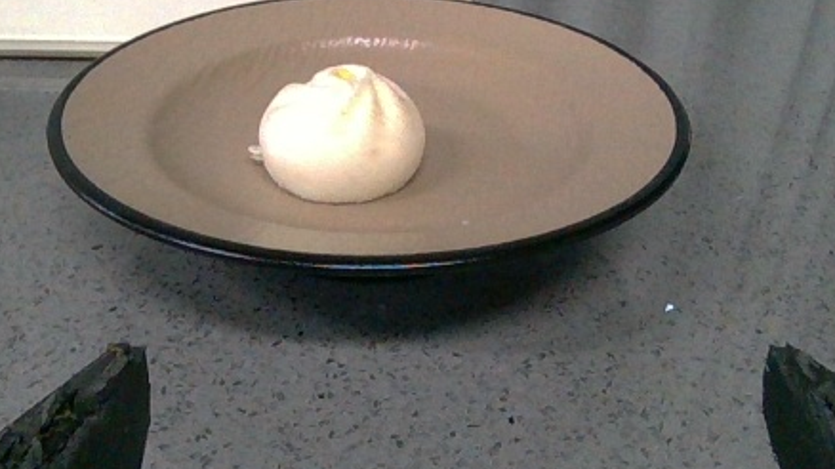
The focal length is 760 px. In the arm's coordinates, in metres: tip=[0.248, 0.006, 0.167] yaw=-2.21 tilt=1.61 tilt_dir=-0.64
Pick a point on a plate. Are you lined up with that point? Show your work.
Plate: at (570, 143)
Going straight down, the gripper lands: below the picture
Offset right in the picture ≈ 0.063 m
Offset up in the picture ≈ 0.182 m
Picture right, in the arm's axes = (cos(yaw), sin(yaw)) = (cos(-2.21), sin(-2.21)) = (-0.597, -0.803)
Picture up, in the arm's axes = (-sin(yaw), cos(yaw)) = (0.803, -0.597)
Move = offset right · picture right + offset up · picture up = 0.063 · (-0.597, -0.803) + 0.182 · (0.803, -0.597) = (0.109, -0.159) m
Target = tip + move = (0.248, 0.006) + (0.109, -0.159) = (0.357, -0.153) m
Distance to move = √(0.109² + (-0.159)²) = 0.193 m
Lined up (within 0.02 m)? 0.193 ≥ 0.02, so no
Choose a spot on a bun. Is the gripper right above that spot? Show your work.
Bun: at (338, 136)
Going straight down, the gripper lands: below the picture
Offset right in the picture ≈ -0.022 m
Offset up in the picture ≈ 0.150 m
Picture right, in the arm's axes = (cos(yaw), sin(yaw)) = (cos(-2.21), sin(-2.21)) = (-0.597, -0.803)
Picture up, in the arm's axes = (-sin(yaw), cos(yaw)) = (0.803, -0.597)
Move = offset right · picture right + offset up · picture up = -0.022 · (-0.597, -0.803) + 0.150 · (0.803, -0.597) = (0.134, -0.072) m
Target = tip + move = (0.248, 0.006) + (0.134, -0.072) = (0.382, -0.066) m
Distance to move = √(0.134² + (-0.072)²) = 0.152 m
Lined up (within 0.02 m)? 0.152 ≥ 0.02, so no
